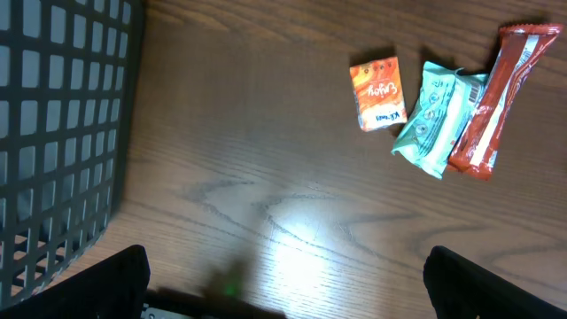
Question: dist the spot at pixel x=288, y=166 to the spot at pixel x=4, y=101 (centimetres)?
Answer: about 27.1 cm

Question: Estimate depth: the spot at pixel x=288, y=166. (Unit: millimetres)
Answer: about 376 mm

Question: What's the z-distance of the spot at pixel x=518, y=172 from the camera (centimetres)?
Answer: about 35.1 cm

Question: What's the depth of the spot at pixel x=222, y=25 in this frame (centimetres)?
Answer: about 35.1 cm

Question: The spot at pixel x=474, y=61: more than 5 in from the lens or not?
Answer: yes

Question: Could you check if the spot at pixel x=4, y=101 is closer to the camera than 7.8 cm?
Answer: no

